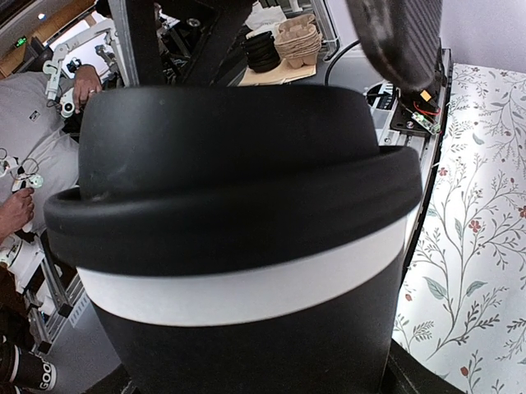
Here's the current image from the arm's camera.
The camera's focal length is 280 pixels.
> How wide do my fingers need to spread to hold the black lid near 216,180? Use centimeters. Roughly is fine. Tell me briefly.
3 cm or so.
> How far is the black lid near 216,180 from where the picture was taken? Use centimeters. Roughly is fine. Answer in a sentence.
Its depth is about 4 cm.
